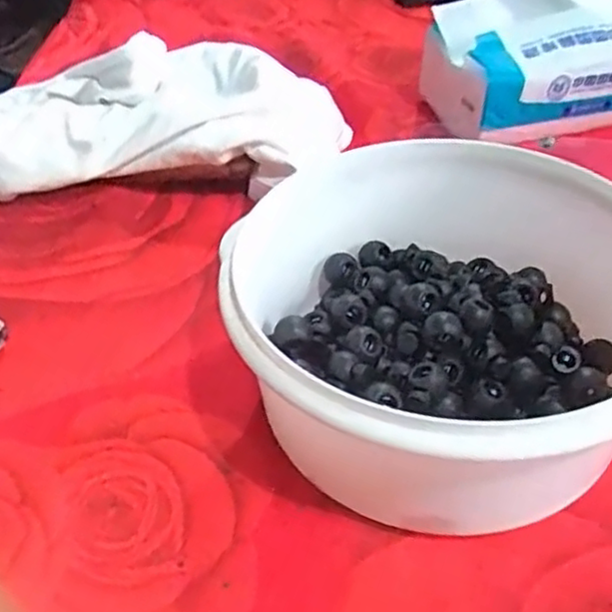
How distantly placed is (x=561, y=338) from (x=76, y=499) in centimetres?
20.1

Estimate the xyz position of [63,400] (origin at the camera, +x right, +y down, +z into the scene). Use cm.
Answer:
(-10.6, 4.2, 30.0)

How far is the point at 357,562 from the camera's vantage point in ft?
0.773

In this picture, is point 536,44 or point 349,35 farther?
point 349,35

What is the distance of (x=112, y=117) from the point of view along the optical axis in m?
0.410

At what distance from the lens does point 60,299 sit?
0.347 m

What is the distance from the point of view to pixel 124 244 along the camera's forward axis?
381mm

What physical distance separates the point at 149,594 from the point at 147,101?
0.287m

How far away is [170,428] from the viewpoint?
0.285 meters

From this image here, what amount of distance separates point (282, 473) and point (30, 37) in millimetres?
811

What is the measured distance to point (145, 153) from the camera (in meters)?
0.391

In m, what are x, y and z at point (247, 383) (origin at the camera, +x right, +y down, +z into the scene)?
(-0.025, 0.034, 0.293)

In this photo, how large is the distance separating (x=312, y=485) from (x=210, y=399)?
2.53 inches

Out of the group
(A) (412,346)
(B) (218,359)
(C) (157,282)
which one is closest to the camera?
(A) (412,346)

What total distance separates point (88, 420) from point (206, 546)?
0.081 meters

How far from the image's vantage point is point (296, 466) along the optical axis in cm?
26.1

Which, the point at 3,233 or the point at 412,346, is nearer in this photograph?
the point at 412,346

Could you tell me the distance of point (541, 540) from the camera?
0.239m

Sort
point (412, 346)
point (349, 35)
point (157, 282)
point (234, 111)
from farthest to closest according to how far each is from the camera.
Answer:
1. point (349, 35)
2. point (234, 111)
3. point (157, 282)
4. point (412, 346)

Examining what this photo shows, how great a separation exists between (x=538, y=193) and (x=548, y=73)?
0.538ft

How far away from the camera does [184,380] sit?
30.4 cm

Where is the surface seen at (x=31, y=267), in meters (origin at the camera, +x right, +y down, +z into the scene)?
(-0.144, -0.020, 0.365)

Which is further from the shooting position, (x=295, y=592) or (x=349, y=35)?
(x=349, y=35)
